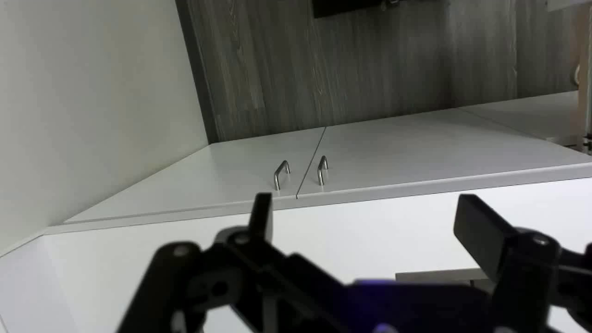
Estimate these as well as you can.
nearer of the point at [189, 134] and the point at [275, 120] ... the point at [189, 134]
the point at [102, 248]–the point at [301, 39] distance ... 1.0 meters
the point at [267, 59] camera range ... 1.3 meters
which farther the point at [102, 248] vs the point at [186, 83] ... the point at [186, 83]
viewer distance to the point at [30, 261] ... 0.5 meters
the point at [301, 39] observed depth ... 1.3 meters
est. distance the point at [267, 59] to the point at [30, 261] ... 1.0 meters
